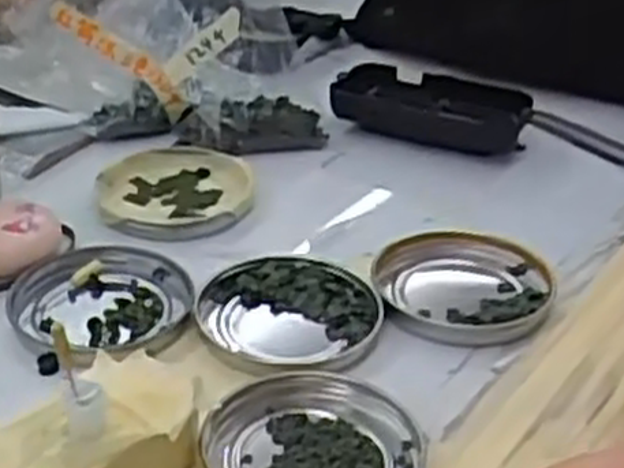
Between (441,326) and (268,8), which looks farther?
(268,8)

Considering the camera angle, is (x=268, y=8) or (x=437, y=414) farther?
(x=268, y=8)

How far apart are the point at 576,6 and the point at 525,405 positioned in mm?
292

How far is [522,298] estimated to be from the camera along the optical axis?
0.482 m

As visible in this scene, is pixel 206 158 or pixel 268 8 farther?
pixel 268 8

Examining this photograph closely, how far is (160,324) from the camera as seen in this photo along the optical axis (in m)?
0.461

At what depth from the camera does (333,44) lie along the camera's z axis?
2.450ft

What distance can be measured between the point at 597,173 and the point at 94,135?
0.914 feet

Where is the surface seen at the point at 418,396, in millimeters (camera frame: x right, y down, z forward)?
(42, 64, 428)

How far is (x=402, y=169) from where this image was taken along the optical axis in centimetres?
60.4

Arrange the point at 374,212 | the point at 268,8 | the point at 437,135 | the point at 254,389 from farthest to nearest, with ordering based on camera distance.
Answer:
1. the point at 268,8
2. the point at 437,135
3. the point at 374,212
4. the point at 254,389

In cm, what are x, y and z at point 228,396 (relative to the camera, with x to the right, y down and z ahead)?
(-3.2, 6.3, 41.6)

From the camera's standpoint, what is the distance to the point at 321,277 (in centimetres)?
48.6

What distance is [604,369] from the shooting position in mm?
440

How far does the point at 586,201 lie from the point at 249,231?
0.182 metres

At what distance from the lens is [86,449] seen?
34.4 centimetres

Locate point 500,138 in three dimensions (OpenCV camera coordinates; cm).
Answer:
(10.5, -5.3, 61.3)

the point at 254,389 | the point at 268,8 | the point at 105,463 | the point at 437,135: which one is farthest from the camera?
the point at 268,8

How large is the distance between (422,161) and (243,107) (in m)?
0.105

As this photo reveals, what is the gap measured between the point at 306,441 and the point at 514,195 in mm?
236

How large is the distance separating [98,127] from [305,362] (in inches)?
9.43

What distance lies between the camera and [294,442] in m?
0.400

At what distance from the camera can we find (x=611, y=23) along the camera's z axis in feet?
2.078
